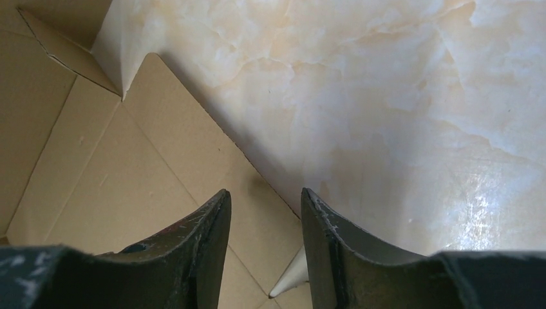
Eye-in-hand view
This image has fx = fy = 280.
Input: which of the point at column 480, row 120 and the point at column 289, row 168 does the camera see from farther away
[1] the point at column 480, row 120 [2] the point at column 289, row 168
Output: 2
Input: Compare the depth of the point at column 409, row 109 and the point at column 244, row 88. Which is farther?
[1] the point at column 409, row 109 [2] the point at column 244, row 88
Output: 2
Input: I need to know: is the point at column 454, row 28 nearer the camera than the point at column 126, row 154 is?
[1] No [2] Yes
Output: 2
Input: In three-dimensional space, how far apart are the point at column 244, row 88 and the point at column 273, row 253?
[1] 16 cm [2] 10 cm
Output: 2
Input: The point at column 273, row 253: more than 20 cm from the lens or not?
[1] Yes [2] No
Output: 2
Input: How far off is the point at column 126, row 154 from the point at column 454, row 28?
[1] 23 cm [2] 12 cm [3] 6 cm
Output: 1
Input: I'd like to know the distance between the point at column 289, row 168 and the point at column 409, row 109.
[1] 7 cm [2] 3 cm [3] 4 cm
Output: 1
